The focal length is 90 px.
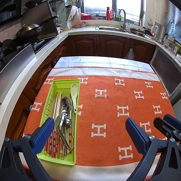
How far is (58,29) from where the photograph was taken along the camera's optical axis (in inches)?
28.75

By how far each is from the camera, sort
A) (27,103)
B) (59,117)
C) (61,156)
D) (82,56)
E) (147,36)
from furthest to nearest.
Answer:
(147,36)
(82,56)
(27,103)
(59,117)
(61,156)

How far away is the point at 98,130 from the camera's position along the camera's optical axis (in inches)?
9.85

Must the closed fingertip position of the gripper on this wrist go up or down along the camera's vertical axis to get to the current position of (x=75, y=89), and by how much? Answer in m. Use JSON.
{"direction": "up", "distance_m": 0.044}

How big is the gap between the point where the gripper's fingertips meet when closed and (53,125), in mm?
55

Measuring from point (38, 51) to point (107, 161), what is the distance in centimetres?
67.9

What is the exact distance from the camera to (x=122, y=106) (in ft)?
0.994

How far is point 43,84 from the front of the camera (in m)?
0.384

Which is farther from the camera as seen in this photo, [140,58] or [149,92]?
[140,58]

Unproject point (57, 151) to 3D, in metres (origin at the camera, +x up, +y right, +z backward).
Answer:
(-0.182, -0.098, -0.196)

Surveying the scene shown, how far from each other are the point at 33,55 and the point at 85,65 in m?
0.328

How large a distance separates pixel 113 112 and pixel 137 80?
0.234 m

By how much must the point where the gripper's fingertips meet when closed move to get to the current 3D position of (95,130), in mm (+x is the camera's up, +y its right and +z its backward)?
(-84, 17, -121)

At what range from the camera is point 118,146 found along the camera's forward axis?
0.210 meters

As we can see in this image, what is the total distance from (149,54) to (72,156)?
50.27 inches

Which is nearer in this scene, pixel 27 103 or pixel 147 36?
pixel 27 103

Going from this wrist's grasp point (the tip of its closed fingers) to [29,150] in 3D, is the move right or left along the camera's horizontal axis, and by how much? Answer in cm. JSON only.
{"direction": "left", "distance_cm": 4.8}

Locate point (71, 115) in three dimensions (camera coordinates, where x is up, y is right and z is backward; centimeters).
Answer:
(-8.5, -6.5, -27.7)

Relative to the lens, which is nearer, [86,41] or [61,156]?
[61,156]

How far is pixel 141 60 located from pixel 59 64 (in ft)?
3.394

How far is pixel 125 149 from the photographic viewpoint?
7.96 inches

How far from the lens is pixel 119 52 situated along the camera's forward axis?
0.939 meters

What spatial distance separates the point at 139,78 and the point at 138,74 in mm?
41

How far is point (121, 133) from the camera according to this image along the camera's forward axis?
0.238m

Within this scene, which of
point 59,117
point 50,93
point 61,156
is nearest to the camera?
point 61,156

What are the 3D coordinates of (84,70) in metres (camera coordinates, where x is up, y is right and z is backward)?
(0.103, -0.031, -0.440)

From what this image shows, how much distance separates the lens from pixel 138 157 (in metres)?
0.177
